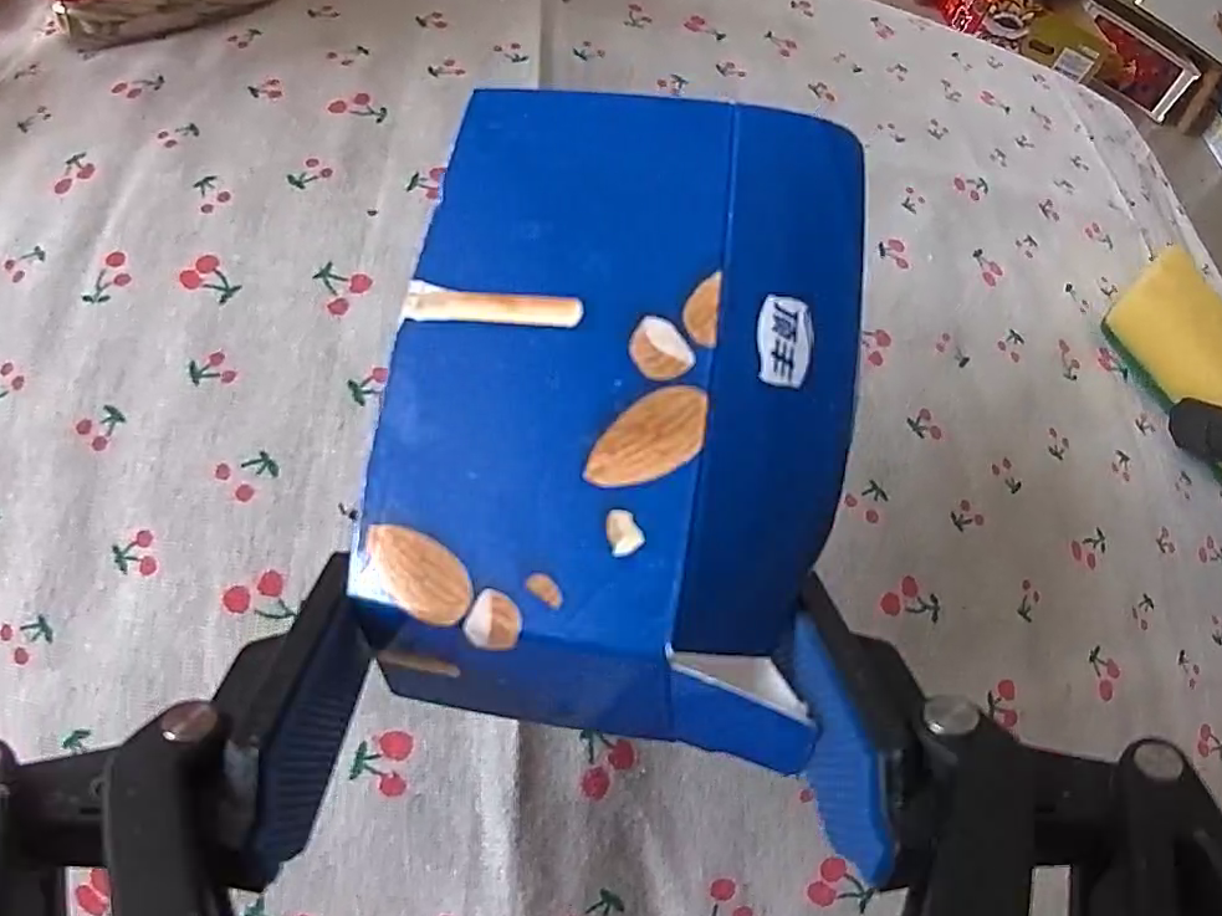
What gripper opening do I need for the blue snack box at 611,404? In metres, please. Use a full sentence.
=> The width across the blue snack box at 611,404 works out to 0.067 metres.
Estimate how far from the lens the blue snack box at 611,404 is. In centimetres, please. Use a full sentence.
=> The blue snack box at 611,404 appears at a camera distance of 10.3 centimetres.
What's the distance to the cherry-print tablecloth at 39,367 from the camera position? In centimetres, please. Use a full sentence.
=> From the lens, the cherry-print tablecloth at 39,367 is about 15.9 centimetres away.
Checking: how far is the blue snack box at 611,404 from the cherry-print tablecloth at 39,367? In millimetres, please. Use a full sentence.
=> The estimated distance from the cherry-print tablecloth at 39,367 to the blue snack box at 611,404 is 149 millimetres.
